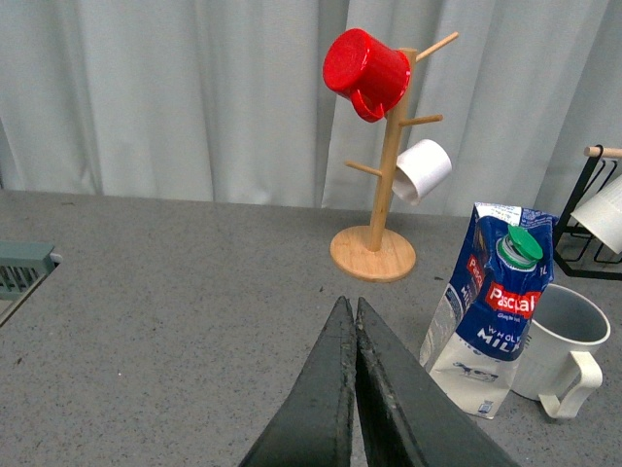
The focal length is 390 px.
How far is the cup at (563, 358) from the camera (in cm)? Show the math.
Actual size ~ 12.2 cm
Edges: (547, 414), (582, 296)
Apparent size = sqrt((582 - 547)**2 + (414 - 296)**2) = 123 px
Depth = focal length * actual size / apparent size = 390 * 12.2 / 123 = 38.7 cm
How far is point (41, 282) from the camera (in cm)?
53.2
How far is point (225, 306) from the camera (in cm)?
49.2
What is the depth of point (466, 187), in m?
0.70
